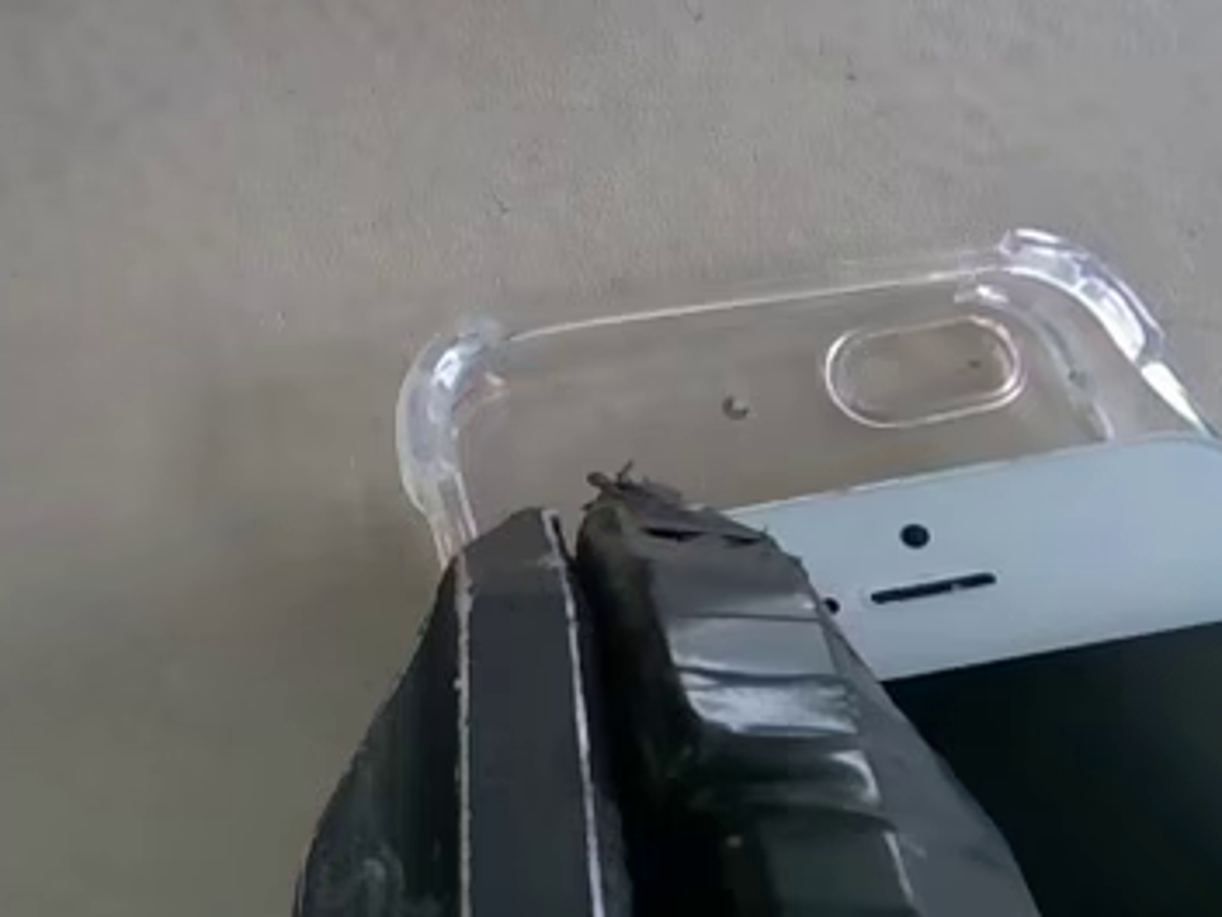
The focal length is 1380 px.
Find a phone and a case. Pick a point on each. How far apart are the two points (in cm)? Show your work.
Phone: pixel (1105, 626), depth: about 9.5 cm
Case: pixel (1015, 349), depth: about 11.5 cm
Gap in the image plane: about 2.1 cm
Depth gap = 11.5 - 9.5 = 2.0 cm
Distance = sqrt(gap in the image plane^2 + depth gap^2) = sqrt(2.1^2 + 2.0^2) = 2.9 cm
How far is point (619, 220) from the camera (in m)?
0.122
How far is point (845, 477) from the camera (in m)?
0.111
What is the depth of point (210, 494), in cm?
11.2
